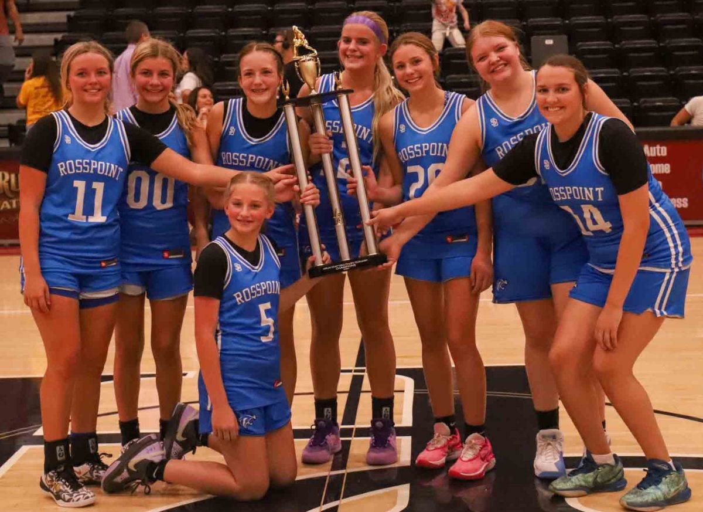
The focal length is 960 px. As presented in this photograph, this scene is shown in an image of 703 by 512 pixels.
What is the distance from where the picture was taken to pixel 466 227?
11.7 ft

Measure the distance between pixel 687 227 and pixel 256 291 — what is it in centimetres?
678

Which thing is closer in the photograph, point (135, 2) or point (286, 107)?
point (286, 107)

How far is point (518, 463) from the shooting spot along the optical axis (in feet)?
11.9

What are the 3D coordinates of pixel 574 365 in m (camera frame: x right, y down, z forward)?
(0.74, 0.36, 3.18)

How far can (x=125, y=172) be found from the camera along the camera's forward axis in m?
3.41

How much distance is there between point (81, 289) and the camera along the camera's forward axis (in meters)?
3.33

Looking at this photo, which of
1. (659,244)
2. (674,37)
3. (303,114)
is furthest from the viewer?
(674,37)

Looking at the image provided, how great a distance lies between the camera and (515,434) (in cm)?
396

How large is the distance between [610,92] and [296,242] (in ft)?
25.6

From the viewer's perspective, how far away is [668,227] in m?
3.14

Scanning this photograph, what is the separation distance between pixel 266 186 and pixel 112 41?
8.73m

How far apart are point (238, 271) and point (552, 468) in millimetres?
1317

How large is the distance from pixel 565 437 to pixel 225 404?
4.93 feet

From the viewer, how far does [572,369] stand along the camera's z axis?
318cm

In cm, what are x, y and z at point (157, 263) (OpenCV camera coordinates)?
(-72, 3, 355)

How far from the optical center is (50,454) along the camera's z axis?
3.37 m

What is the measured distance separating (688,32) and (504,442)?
8904mm

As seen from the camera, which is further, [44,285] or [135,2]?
[135,2]

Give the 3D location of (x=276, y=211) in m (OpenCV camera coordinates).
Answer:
(-0.28, -0.17, 3.65)

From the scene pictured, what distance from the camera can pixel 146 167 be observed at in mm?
3537

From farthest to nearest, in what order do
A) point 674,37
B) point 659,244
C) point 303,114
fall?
point 674,37 > point 303,114 > point 659,244

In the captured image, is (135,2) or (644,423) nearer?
(644,423)
